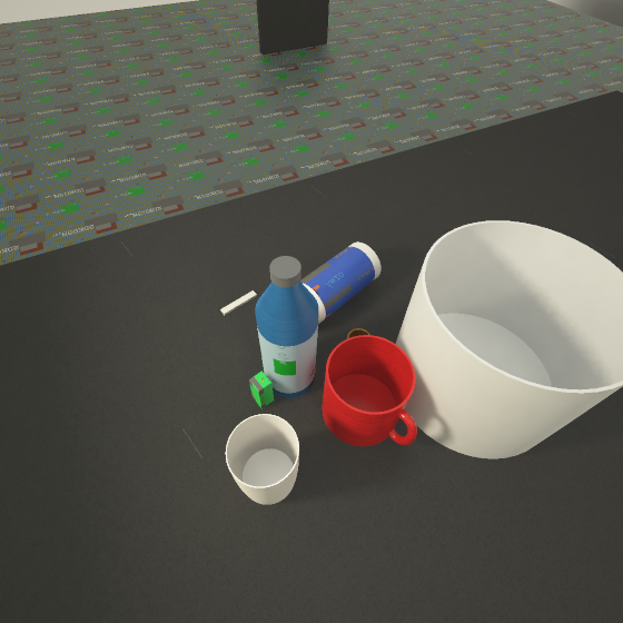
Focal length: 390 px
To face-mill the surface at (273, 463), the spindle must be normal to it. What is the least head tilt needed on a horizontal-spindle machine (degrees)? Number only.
90
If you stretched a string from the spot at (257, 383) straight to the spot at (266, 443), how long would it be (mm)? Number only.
72
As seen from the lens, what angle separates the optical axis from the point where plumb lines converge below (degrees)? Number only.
38
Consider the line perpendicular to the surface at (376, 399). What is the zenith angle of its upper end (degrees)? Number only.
0
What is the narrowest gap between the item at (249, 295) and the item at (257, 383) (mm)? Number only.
143
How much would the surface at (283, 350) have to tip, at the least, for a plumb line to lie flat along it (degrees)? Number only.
0
